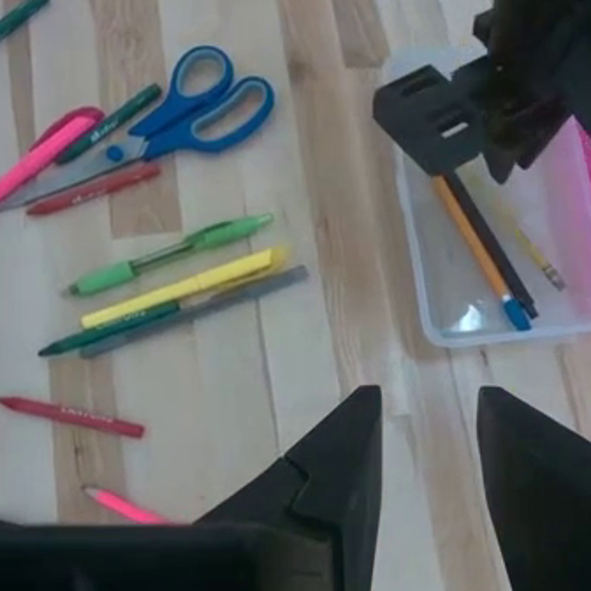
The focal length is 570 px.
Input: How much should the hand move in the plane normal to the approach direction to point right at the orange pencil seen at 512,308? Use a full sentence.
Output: The alignment correction needed for the orange pencil seen at 512,308 in gripper coordinates is 83 mm to the right and 81 mm down.
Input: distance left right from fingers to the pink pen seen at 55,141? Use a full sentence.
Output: To line the gripper up with the pink pen seen at 55,141, it needs to move 224 mm to the left.
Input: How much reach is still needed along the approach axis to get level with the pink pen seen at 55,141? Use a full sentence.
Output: The fingertips would come level with the pink pen seen at 55,141 after a forward move of 296 mm.
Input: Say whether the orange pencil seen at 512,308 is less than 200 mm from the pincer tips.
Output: No
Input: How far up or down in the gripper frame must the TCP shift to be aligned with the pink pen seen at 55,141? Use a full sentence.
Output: Measured in the wrist cam image, the pink pen seen at 55,141's vertical distance from the end effector's aim line is 28 mm up.
